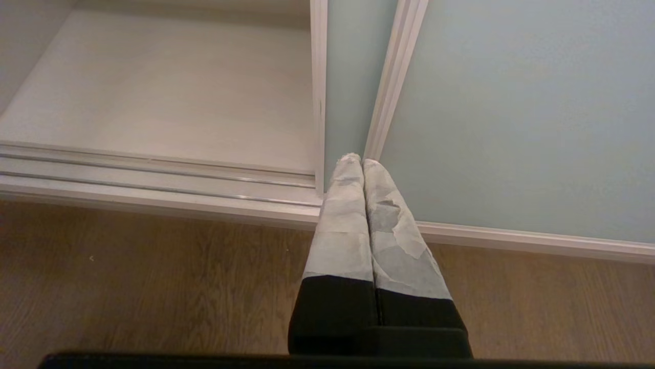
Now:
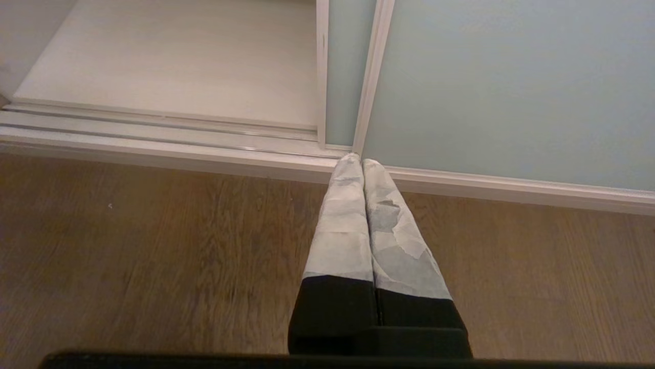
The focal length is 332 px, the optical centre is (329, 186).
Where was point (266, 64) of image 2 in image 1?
[260, 100]
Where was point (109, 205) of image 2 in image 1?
[91, 257]
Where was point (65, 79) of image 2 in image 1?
[45, 118]
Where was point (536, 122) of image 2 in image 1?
[558, 185]
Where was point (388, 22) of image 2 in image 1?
[394, 97]
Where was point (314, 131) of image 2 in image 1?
[312, 176]
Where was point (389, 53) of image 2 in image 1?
[395, 123]
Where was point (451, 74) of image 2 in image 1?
[465, 143]
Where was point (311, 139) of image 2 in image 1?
[309, 185]
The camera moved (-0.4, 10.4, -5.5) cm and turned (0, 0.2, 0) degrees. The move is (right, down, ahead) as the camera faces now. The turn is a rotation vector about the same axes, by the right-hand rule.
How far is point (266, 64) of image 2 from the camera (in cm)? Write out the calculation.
In image 1: (260, 100)
Lens distortion: small
With the camera's turn undone = (260, 100) rotated by (0, -0.2, 0) degrees = (259, 100)
Disparity in y = 100 − 64 = 36 px
Pixels from centre = 100 − 186 = -86 px
Depth = (focal length × move down − pixels from centre × move ahead) ÷ disparity = (332 × 10.4 − (-86) × (-5.5)) ÷ 36 = (3452.8 − 473) ÷ 36 = 2979.8 ÷ 36 = 82.8 cm
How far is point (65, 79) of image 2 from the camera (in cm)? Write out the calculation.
In image 1: (45, 118)
Lens distortion: small
With the camera's turn undone = (45, 118) rotated by (0, -0.2, 0) degrees = (43, 118)
Disparity in y = 118 − 79 = 39 px
Pixels from centre = 118 − 186 = -68 px
Depth = (focal length × move down − pixels from centre × move ahead) ÷ disparity = (332 × 10.4 − (-68) × (-5.5)) ÷ 39 = (3452.8 − 374) ÷ 39 = 3078.8 ÷ 39 = 78.9 cm
